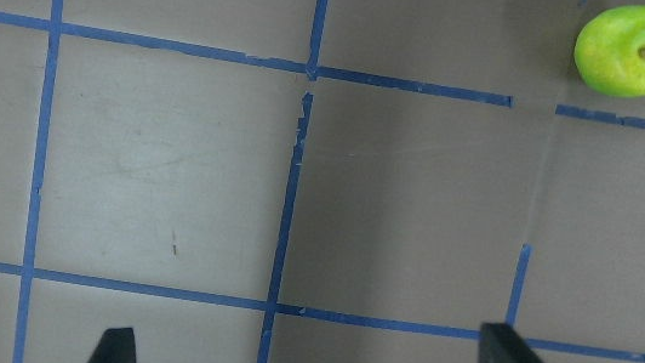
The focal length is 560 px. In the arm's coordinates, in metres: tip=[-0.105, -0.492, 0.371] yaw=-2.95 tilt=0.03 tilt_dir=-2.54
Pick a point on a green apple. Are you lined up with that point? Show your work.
Green apple: at (611, 43)
Spot straight below the gripper: (265, 156)
Offset right in the image ≈ 0.290 m
Offset up in the image ≈ 0.099 m
Image right, in the arm's axes = (cos(yaw), sin(yaw)) = (cos(-2.95), sin(-2.95)) = (-0.982, -0.190)
Image up, in the arm's axes = (-sin(yaw), cos(yaw)) = (0.190, -0.982)
Move = offset right × image right + offset up × image up = 0.290 × (-0.982, -0.190) + 0.099 × (0.190, -0.982) = (-0.266, -0.152) m
Goal = tip + move = (-0.105, -0.492) + (-0.266, -0.152) = (-0.371, -0.644) m
Distance to move = √((-0.266)² + (-0.152)²) = 0.306 m
Lined up (within 0.02 m)? 0.306 ≥ 0.02, so no
